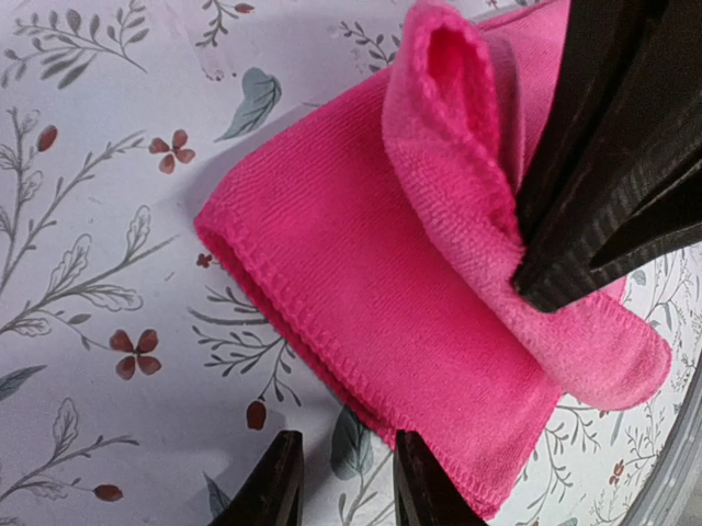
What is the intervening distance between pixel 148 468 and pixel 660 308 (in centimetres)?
30.2

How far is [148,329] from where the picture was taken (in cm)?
8.5

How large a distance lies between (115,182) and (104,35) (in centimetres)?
5.1

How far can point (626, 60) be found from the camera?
5.0 cm

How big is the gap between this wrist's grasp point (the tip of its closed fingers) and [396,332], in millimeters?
35

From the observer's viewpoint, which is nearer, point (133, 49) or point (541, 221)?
point (541, 221)

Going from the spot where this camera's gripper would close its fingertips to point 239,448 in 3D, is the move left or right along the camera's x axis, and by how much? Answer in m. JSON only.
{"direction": "left", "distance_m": 0.030}

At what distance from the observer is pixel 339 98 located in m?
0.105

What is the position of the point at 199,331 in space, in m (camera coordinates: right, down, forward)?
(-0.038, 0.019, 0.090)

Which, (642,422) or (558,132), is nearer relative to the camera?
(558,132)

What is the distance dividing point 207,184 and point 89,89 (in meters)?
0.048

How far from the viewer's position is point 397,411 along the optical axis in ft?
0.337

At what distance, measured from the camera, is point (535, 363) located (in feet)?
0.416

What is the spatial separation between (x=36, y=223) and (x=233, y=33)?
0.082 metres

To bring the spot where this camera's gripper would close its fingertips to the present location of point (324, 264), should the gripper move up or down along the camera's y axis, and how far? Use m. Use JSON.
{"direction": "up", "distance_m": 0.050}

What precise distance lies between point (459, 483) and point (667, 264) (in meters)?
0.243

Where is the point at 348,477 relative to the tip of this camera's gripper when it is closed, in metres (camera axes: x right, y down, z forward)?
(0.000, 0.015, 0.007)

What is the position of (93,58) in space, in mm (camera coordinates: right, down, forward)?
(-76, -60, 83)

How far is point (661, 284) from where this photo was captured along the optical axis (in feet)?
0.670

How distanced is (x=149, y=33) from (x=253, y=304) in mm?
90

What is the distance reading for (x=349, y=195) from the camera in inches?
3.98

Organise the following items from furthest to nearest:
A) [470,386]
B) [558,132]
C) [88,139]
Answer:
[470,386], [88,139], [558,132]

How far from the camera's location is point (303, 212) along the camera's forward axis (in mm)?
94

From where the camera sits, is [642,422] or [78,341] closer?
[78,341]

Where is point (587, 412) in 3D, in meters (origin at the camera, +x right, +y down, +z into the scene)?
(0.121, 0.078, 0.151)

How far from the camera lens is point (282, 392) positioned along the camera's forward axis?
0.097m

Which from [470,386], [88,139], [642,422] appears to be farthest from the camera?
[642,422]
